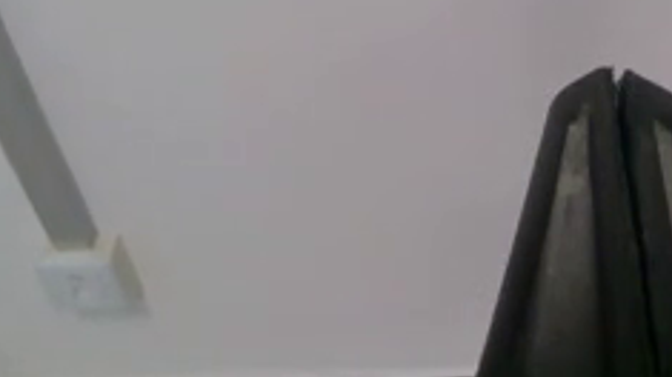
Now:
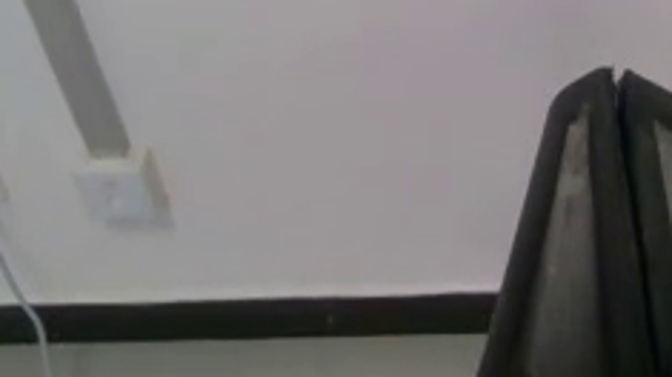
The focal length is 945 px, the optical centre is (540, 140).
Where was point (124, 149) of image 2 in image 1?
[91, 240]
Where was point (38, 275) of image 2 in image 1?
[1, 365]
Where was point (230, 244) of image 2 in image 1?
[210, 333]
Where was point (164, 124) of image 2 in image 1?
[135, 212]
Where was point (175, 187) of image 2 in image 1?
[149, 276]
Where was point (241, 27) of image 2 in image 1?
[218, 111]
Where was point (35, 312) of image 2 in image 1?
out of view
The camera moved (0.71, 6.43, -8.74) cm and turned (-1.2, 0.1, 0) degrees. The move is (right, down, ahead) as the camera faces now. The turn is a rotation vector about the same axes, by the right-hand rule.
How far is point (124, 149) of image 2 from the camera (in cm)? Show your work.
In image 1: (91, 240)
Lens distortion: small
Without the rotation = (91, 240) rotated by (1.2, -0.1, 0) degrees = (90, 220)
Disparity in y = 220 − 149 = 71 px
Pixels from centre = 220 − 140 = 80 px
Depth = (focal length × move down − pixels from centre × move ahead) / disparity = (945 × 6.43 − 80 × (-8.74)) / 71 = (6076.35 − (-699.2)) / 71 = 6775.55 / 71 = 95.4 cm
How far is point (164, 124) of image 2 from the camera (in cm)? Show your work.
In image 1: (135, 212)
Lens distortion: small
Without the rotation = (135, 212) rotated by (1.2, -0.1, 0) degrees = (134, 192)
Disparity in y = 192 − 124 = 68 px
Pixels from centre = 192 − 140 = 52 px
Depth = (focal length × move down − pixels from centre × move ahead) / disparity = (945 × 6.43 − 52 × (-8.74)) / 68 = (6076.35 − (-454.48)) / 68 = 6530.83 / 68 = 96.0 cm
